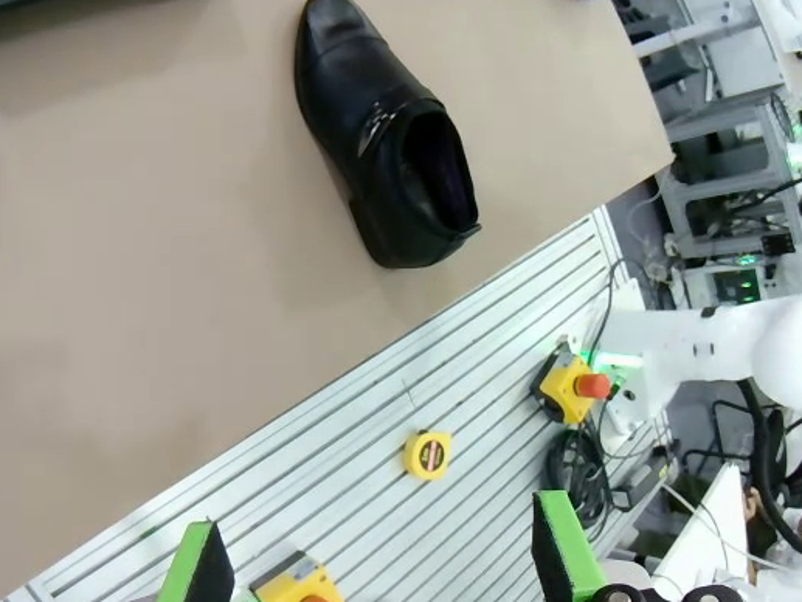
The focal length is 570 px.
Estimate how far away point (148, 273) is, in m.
0.40
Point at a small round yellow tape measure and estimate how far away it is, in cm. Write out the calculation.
Pixel: (428, 449)
Opposite edges: (425, 478), (429, 431)
Apparent span = √((429 − 425)² + (478 − 431)²) = 47 px
Physical span ≈ 5.7 cm
Depth = focal length × physical span / apparent span = 570 × 5.7 / 47 = 69.1 cm
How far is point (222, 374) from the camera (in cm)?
42.9
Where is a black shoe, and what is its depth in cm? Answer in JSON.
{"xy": [380, 126], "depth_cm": 41.5}
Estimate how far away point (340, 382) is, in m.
0.65
